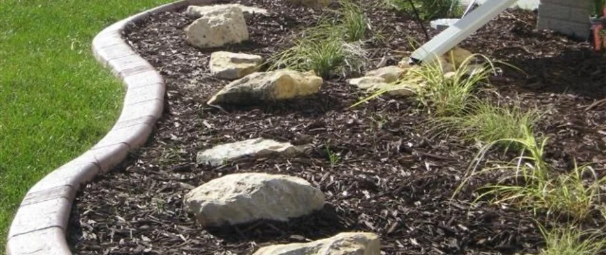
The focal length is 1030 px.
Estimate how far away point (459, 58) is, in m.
6.426
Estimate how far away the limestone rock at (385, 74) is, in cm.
605.1
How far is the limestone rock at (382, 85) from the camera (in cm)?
575.0
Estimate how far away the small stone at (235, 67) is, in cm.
636.7
